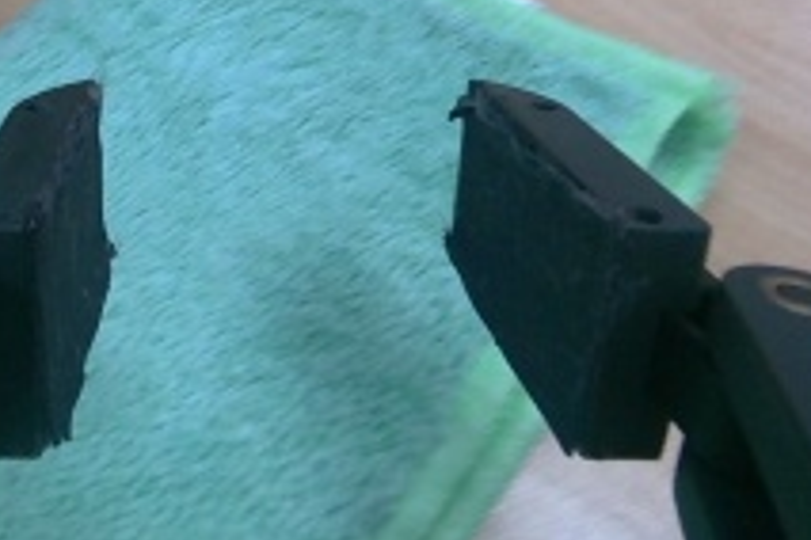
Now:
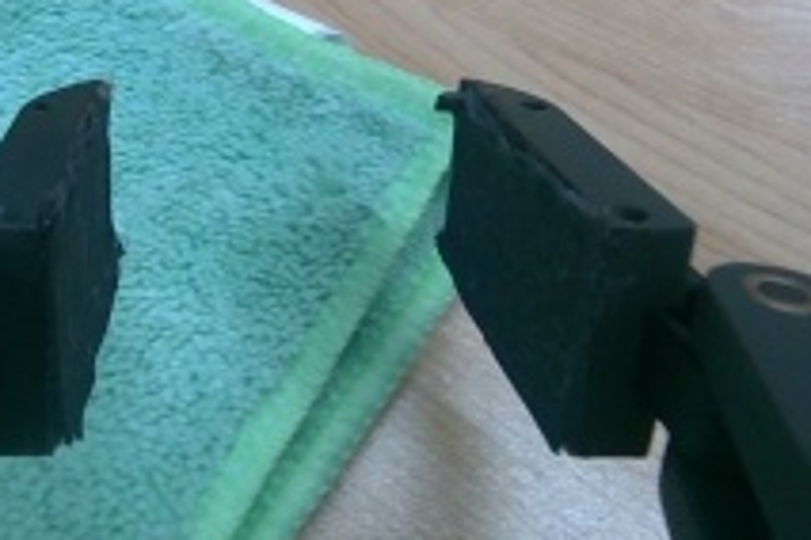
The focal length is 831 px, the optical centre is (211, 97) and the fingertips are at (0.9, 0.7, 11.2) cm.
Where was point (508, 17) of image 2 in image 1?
[694, 3]
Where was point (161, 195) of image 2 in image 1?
[388, 143]
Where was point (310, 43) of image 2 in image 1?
[524, 14]
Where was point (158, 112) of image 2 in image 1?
[377, 69]
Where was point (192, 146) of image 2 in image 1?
[413, 100]
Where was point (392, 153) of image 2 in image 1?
[614, 114]
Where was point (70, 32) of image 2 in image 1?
out of view
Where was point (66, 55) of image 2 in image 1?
[285, 14]
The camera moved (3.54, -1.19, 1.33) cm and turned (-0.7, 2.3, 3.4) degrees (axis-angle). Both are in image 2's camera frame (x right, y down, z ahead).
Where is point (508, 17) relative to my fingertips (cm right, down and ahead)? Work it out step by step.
Match in image 1: (694, 3)
Lens distortion: small
Without the rotation = (694, 3) rotated by (0.7, -2.3, -3.4) degrees = (645, -32)
Shift in x = 645 - 508 = 137 px
Pixels from centre = 645 - 211 = 434 px
Depth = (focal length * move right - pixels from centre * move ahead) / shift = (831 * 3.54 - 434 * 1.33) / 137 = (2941.74 - 577.22) / 137 = 2364.52 / 137 = 17.3 cm
Right of the camera = (x - centre x) * depth / focal length = (508 - 211) * 17.3 / 831 = 6.2 cm
Down from the camera = (y - centre y) * depth / focal length = (17 - 97) * 17.3 / 831 = -1.7 cm
Offset = (right, down, depth) - fingertips = (6.2, -1.7, 17.3) - (0.9, 0.7, 11.2) = (5.3, -2.4, 6.1) cm
Would closing now pinch that exact spot? no
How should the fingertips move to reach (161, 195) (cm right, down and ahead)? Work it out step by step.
Match in image 1: (388, 143)
Lens distortion: small
Without the rotation = (388, 143) rotated by (0.7, -2.3, -3.4) degrees = (355, 123)
Shift in x = 355 - 161 = 194 px
Pixels from centre = 355 - 211 = 144 px
Depth = (focal length * move right - pixels from centre * move ahead) / shift = (831 * 3.54 - 144 * 1.33) / 194 = (2941.74 - 191.52) / 194 = 2750.22 / 194 = 14.2 cm
Right of the camera = (x - centre x) * depth / focal length = (161 - 211) * 14.2 / 831 = -0.9 cm
Down from the camera = (y - centre y) * depth / focal length = (195 - 97) * 14.2 / 831 = 1.7 cm
Offset = (right, down, depth) - fingertips = (-0.9, 1.7, 14.2) - (0.9, 0.7, 11.2) = (-1.8, 1.0, 3.0) cm
Would closing now pinch that exact spot? no
